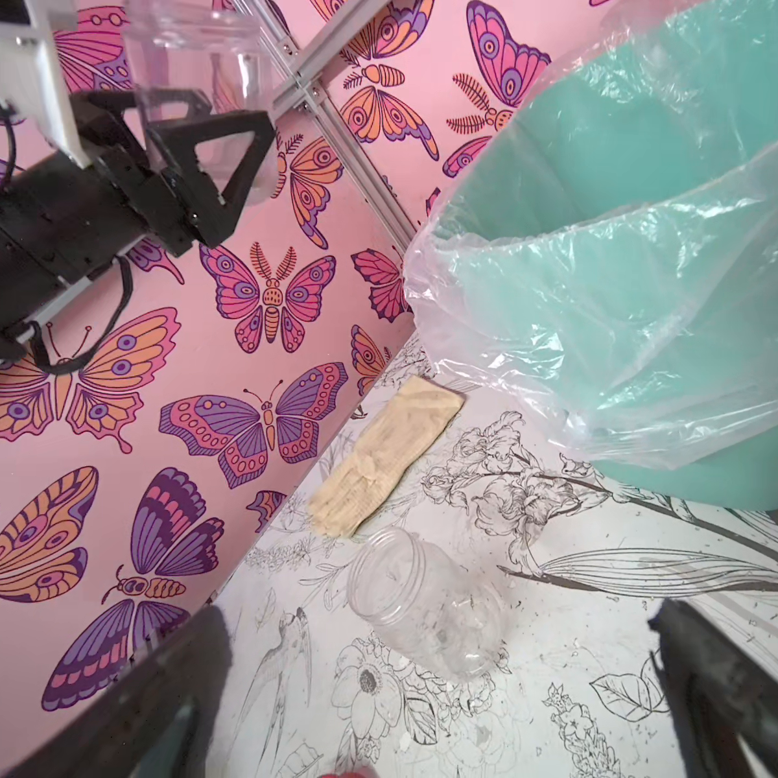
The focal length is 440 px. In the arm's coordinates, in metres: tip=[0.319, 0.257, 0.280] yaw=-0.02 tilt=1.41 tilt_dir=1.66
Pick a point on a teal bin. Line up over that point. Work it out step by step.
Teal bin: at (640, 260)
Where the gripper would land: below the picture
Offset right in the picture ≈ 0.081 m
Offset up in the picture ≈ 0.124 m
Picture right, in the arm's axes = (cos(yaw), sin(yaw)) = (cos(-0.02), sin(-0.02)) = (1.000, -0.020)
Picture up, in the arm's axes = (-sin(yaw), cos(yaw)) = (0.020, 1.000)
Move = offset right × picture right + offset up × picture up = 0.081 × (1.000, -0.020) + 0.124 × (0.020, 1.000) = (0.083, 0.122) m
Target = tip + move = (0.319, 0.257) + (0.083, 0.122) = (0.402, 0.379) m
Length of the move = √(0.083² + 0.122²) = 0.148 m
Lined up before the move (within 0.02 m)? 0.148 ≥ 0.02, so no
